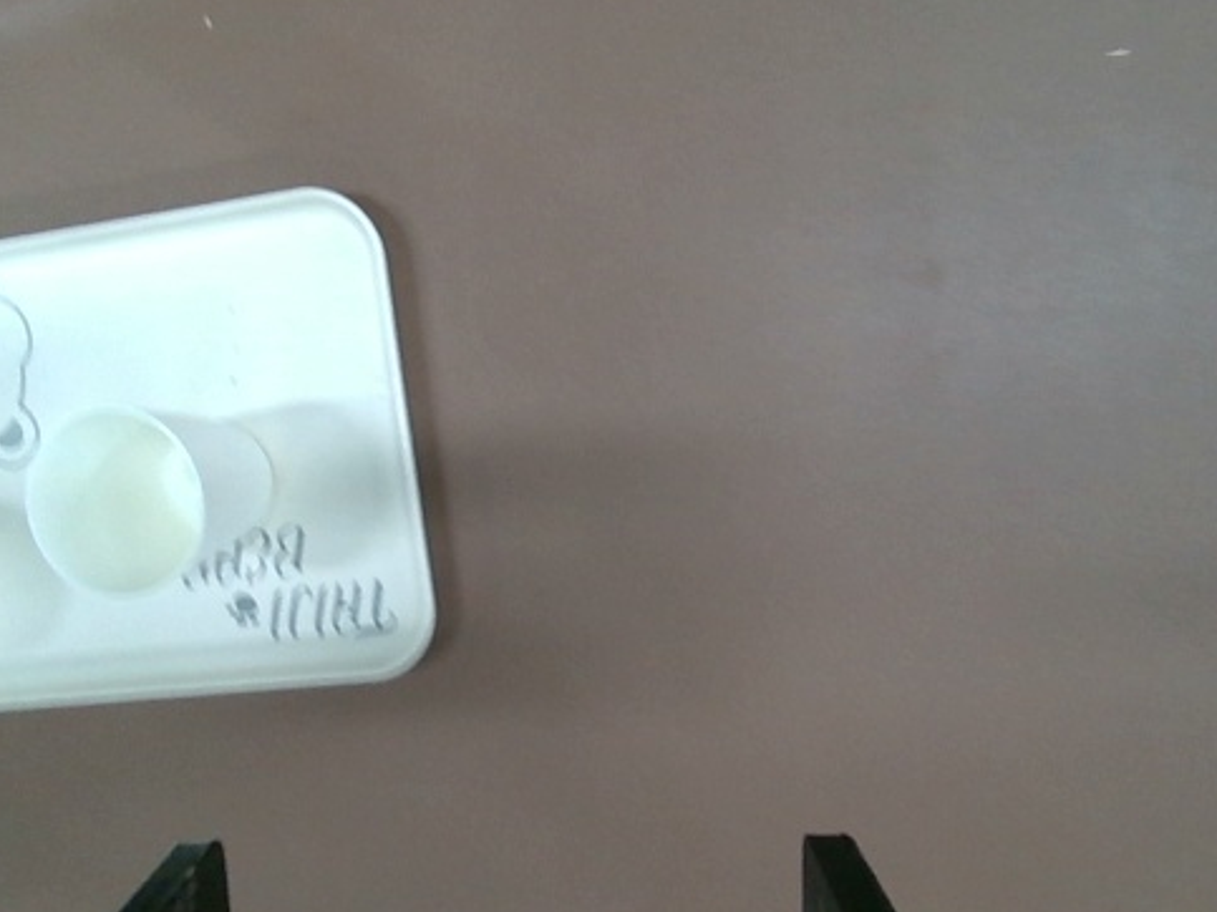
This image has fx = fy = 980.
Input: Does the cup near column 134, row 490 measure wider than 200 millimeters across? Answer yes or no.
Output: no
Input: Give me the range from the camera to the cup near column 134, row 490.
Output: 41.5 centimeters
